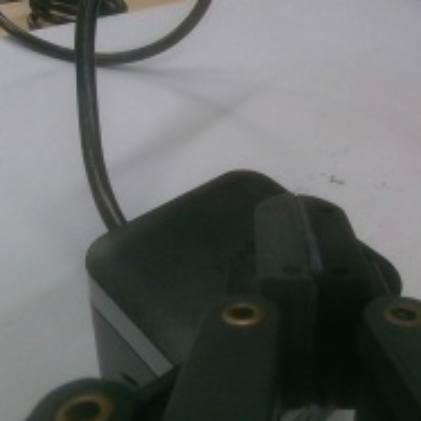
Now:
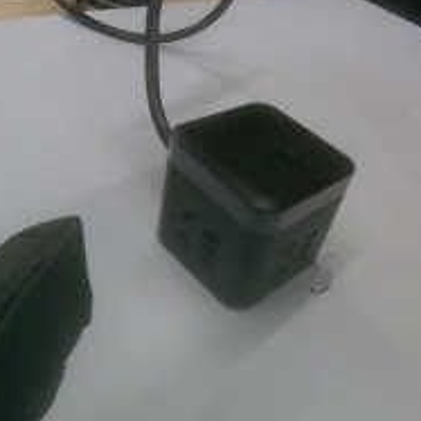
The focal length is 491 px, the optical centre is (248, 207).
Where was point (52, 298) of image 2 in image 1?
on the gripper
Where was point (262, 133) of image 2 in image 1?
[241, 233]
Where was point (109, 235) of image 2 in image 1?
[25, 388]
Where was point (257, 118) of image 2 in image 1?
[229, 200]
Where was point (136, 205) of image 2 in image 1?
[72, 326]
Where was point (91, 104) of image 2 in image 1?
[25, 162]
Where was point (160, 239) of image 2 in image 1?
hidden
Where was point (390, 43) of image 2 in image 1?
[414, 34]
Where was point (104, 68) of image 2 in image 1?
[50, 106]
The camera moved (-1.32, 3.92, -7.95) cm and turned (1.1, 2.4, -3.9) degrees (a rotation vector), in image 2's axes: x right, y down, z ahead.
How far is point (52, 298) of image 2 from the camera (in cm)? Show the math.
In image 1: it moves with the camera, so can't triangulate
Depth ≈ 7.6 cm
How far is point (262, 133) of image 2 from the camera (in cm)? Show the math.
In image 1: (241, 233)
Lens distortion: small
Corrected for the turn = (241, 233) rotated by (-1.1, -2.4, 3.9) degrees = (218, 241)
Parallax in y = 241 - 133 = 108 px
Pixels from centre = 241 - 207 = 34 px
Depth = (focal length × move down - pixels from centre × move ahead) / parallax = (491 × 3.92 - 34 × (-7.95)) / 108 = (1924.72 - (-270.3)) / 108 = 2195.02 / 108 = 20.3 cm
